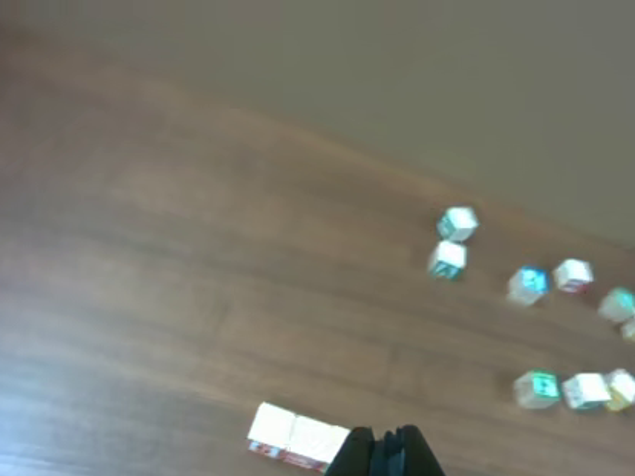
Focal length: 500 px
Q: Turning the picture 90 degrees clockwise into portrait, which half would hold the bee-and-Y cube at (x=528, y=283), the bottom or top?
(A) top
(B) bottom
A: B
Q: If x were measured leftward from the right edge, which of the animal cube at (x=534, y=387) and the image centre would have the higher x, the centre or the object?
(A) the centre
(B) the object
A: A
